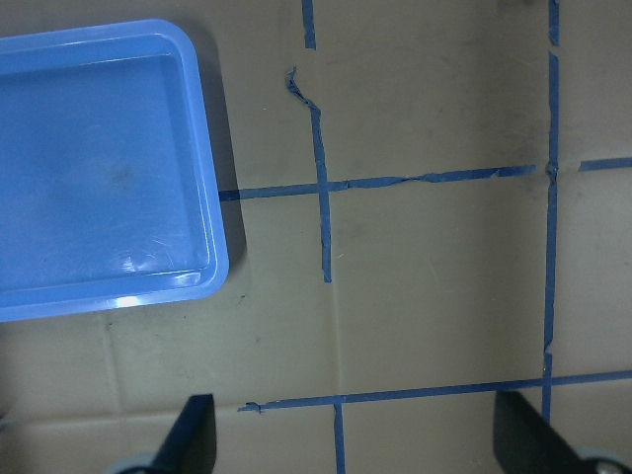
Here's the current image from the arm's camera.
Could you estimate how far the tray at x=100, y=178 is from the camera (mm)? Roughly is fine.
Approx. 462 millimetres
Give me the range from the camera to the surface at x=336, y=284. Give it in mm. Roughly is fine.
Approx. 488 millimetres
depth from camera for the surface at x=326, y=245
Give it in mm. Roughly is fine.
Approx. 479 millimetres
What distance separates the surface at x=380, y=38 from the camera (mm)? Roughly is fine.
Approx. 441 millimetres
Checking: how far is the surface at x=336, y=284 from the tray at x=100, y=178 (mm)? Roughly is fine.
Approx. 266 millimetres
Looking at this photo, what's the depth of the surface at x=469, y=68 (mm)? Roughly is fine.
Approx. 448 millimetres
